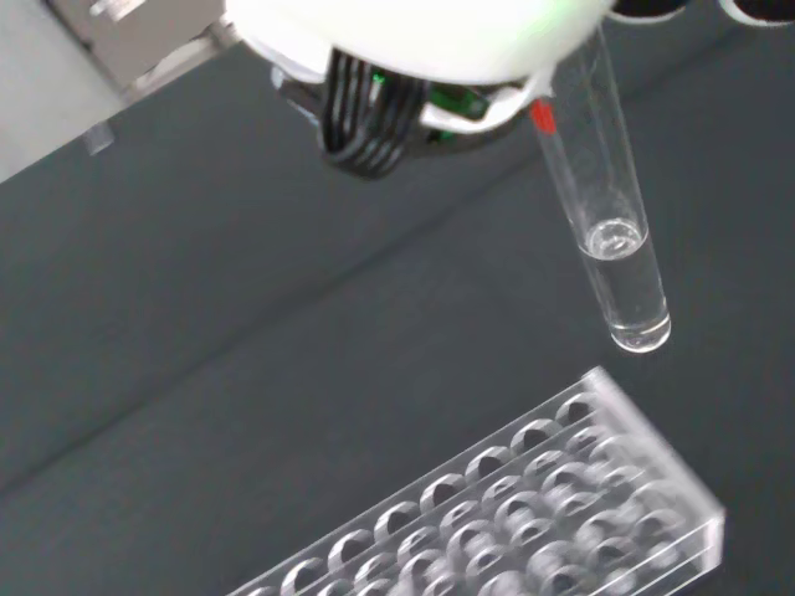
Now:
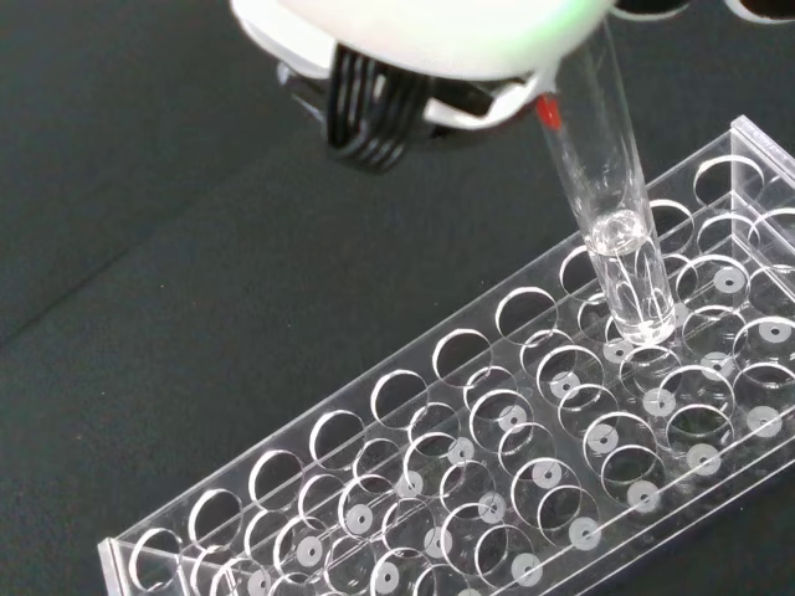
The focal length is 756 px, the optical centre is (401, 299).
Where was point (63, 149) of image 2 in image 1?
[83, 316]
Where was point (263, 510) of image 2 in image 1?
out of view
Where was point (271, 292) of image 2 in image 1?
[252, 453]
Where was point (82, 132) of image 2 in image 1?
[100, 302]
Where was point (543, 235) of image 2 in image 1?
[468, 423]
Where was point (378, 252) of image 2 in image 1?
[340, 426]
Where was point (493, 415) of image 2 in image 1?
[422, 568]
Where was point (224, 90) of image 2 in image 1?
[224, 279]
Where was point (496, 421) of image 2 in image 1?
[424, 573]
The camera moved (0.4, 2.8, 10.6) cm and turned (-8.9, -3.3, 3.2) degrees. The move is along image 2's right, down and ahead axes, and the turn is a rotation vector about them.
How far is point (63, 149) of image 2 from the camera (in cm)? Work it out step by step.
Match in image 1: (83, 316)
Lens distortion: small
With the camera's turn undone = (83, 316) rotated by (8.9, 3.3, -3.2) degrees = (129, 215)
Shift in x = 129 - 63 = 66 px
Pixels from centre = 129 - 401 = -272 px
Depth = (focal length * move right - pixels from centre * move ahead) / shift = (756 * 0.4 - (-272) * 10.6) / 66 = (302.4 - (-2883.2)) / 66 = 3185.6 / 66 = 48.3 cm
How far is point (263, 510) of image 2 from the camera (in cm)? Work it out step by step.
Match in image 1: out of view, so can't triangulate
Depth by eye: about 29.4 cm
